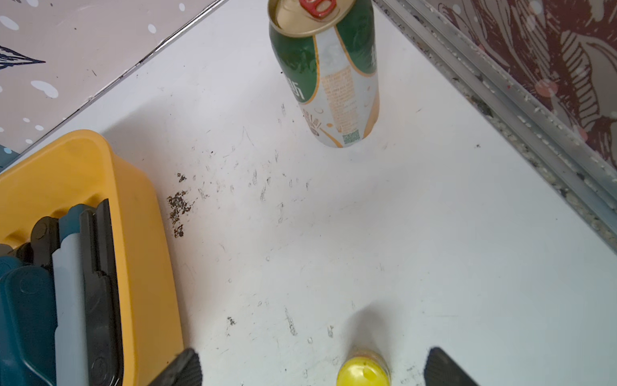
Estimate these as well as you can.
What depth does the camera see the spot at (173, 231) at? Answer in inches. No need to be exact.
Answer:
About 11 in from the camera.
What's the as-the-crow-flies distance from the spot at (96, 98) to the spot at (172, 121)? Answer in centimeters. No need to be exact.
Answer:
roughly 18 cm
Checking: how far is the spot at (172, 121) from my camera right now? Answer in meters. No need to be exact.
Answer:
About 0.33 m.
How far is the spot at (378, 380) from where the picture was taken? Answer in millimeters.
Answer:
158 mm.
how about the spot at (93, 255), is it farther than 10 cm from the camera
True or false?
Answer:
true
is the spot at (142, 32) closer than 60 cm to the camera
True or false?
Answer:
true
